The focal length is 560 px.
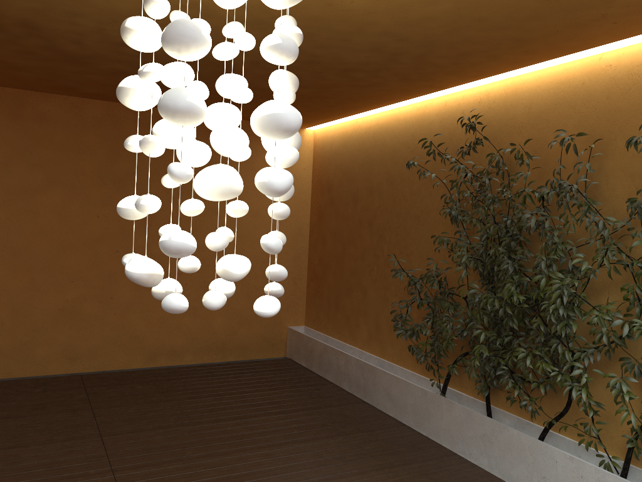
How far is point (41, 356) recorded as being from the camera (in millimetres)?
5946

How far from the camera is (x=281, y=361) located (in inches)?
277

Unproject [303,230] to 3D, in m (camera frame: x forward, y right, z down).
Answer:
(7.33, -0.24, -0.14)

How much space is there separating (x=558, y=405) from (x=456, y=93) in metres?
2.70

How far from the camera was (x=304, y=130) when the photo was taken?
23.8ft

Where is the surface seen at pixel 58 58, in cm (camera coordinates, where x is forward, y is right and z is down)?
(447, -211, -147)

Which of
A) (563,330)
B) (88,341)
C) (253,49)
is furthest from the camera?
(88,341)

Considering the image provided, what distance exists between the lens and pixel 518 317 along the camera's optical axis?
3750 mm

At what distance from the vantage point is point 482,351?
3768 millimetres

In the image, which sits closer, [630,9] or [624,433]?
[630,9]

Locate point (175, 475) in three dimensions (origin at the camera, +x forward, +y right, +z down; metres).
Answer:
(3.81, -0.99, 1.60)

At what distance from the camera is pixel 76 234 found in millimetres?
6045

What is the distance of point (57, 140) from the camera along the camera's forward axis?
5911 millimetres

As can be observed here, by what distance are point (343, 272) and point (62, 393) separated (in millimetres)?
3205

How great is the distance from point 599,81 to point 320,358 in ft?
13.5

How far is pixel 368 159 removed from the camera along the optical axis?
6.15 metres

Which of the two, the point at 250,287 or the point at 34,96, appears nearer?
the point at 34,96

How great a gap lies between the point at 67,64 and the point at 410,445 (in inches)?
167

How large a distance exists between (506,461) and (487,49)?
2873 millimetres

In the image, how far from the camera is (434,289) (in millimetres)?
5094

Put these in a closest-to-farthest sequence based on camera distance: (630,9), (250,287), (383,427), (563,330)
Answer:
(630,9)
(563,330)
(383,427)
(250,287)

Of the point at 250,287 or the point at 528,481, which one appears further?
the point at 250,287

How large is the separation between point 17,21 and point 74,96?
2.41 m
